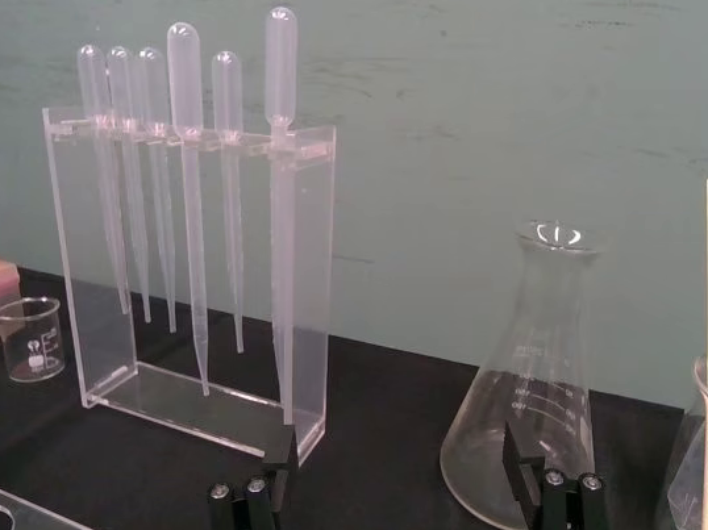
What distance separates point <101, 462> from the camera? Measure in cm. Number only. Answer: 30.1
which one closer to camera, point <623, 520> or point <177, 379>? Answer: point <623, 520>
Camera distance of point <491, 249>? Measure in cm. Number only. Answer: 64.1
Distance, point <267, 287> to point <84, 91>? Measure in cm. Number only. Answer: 46.5
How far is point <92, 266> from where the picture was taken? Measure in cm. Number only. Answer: 32.2
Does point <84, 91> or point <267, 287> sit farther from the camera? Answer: point <267, 287>
